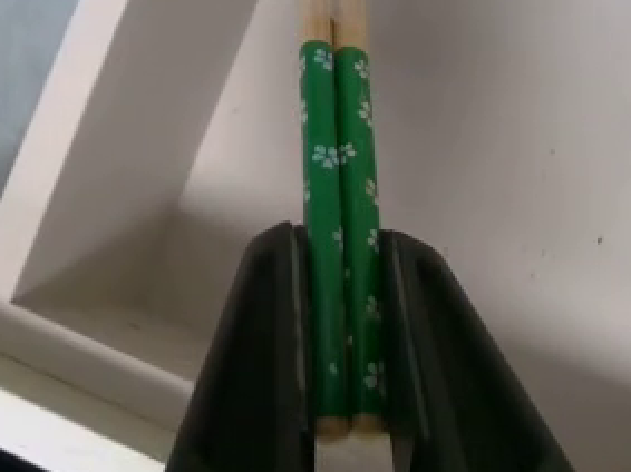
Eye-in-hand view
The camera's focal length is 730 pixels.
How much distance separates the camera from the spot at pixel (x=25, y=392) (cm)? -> 22.6
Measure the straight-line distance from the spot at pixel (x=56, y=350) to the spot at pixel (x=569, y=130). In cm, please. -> 26.9
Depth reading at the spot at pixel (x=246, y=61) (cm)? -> 40.3
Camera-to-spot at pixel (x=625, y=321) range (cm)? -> 37.0
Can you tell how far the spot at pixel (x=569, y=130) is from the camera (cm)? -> 37.7
